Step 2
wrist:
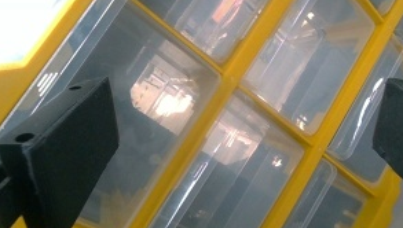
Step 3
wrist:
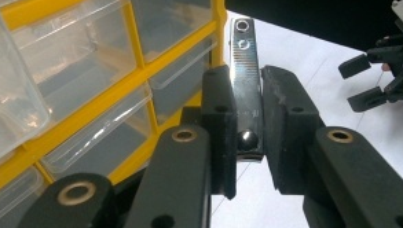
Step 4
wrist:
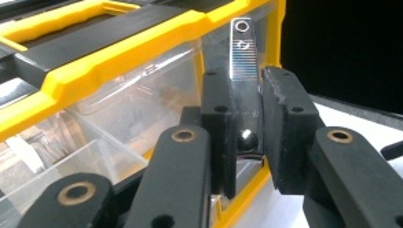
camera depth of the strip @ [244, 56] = 12.8 cm
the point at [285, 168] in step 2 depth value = 22.2 cm
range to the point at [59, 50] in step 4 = 20.7 cm
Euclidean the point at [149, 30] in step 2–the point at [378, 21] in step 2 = 19.1 cm
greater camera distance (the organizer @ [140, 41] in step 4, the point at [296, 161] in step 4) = the organizer @ [140, 41] in step 4
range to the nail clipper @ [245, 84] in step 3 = 11.8 cm
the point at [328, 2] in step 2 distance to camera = 21.8 cm
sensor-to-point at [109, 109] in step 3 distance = 27.5 cm
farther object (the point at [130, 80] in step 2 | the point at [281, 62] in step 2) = the point at [281, 62] in step 2
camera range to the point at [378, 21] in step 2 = 23.7 cm
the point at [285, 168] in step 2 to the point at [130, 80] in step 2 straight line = 13.0 cm
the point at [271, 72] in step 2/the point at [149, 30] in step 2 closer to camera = the point at [149, 30] in step 2
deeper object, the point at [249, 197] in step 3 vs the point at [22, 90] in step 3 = the point at [249, 197] in step 3
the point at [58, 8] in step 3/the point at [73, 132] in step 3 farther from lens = the point at [73, 132] in step 3
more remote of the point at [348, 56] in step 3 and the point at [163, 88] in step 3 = the point at [348, 56] in step 3
